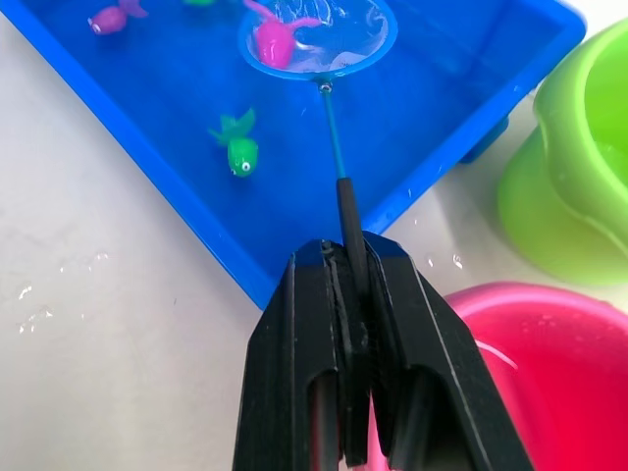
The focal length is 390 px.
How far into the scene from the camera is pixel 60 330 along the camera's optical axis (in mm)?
218

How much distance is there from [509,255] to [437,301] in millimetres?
195

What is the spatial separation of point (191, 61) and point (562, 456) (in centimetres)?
30.2

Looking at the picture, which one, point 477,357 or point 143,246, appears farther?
point 143,246

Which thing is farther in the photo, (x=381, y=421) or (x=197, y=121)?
(x=197, y=121)

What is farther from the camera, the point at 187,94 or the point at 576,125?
the point at 187,94

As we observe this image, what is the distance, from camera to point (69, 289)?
226 millimetres

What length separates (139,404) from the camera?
0.678 ft

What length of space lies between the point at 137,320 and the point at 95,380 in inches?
1.49

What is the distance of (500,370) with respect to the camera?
194 mm

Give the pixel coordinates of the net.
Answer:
(320, 36)

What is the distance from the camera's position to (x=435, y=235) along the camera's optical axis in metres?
0.234

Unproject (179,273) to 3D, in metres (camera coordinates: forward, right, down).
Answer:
(0.229, -0.080, 0.024)

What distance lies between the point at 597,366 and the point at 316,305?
0.150 m

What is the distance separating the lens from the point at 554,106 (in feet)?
0.532

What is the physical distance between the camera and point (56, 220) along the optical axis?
240 millimetres

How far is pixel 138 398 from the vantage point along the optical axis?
8.17 inches

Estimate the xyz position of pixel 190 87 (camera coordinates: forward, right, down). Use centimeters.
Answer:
(24.5, -7.8, -9.3)
